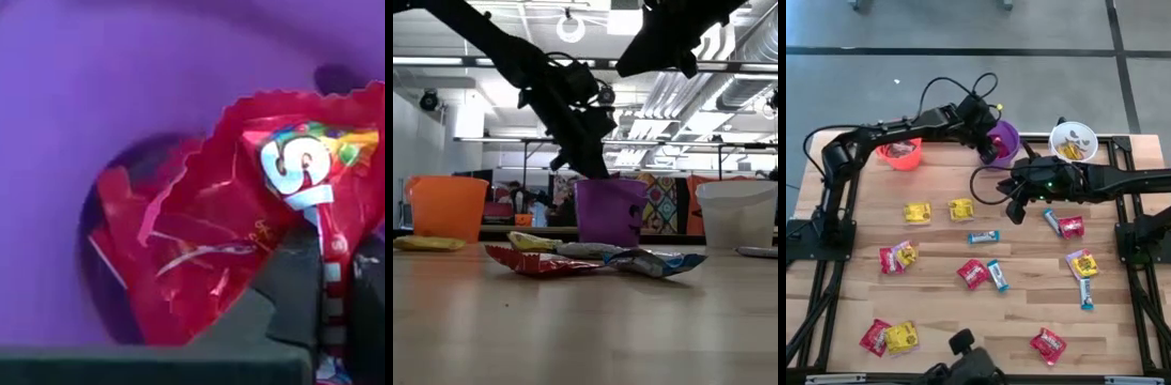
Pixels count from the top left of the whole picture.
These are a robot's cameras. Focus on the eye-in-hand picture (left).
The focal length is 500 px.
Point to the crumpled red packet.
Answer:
(323, 236)

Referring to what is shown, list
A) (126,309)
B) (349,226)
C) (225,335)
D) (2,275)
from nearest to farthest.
1. (225,335)
2. (349,226)
3. (2,275)
4. (126,309)

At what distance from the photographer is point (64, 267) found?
177mm

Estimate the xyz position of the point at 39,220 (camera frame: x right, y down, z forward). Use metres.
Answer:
(-0.045, 0.008, 0.162)

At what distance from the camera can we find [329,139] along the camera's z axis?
3.74 inches

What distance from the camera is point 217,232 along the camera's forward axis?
4.50 inches

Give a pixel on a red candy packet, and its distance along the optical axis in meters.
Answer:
(303,176), 0.094 meters

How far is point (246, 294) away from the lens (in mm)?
72

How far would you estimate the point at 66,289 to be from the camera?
17.4 centimetres

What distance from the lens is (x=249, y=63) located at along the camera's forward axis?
176 mm

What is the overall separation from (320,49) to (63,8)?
80 millimetres

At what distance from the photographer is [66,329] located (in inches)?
6.42

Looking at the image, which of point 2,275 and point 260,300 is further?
point 2,275

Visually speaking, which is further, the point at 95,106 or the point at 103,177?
the point at 103,177

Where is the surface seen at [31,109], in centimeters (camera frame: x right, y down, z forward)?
(-4.3, -2.3, 14.4)

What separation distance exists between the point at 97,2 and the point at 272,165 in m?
0.076

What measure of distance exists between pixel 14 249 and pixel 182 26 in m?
0.083

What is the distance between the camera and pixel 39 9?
0.424 ft

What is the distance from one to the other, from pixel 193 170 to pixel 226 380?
0.080m
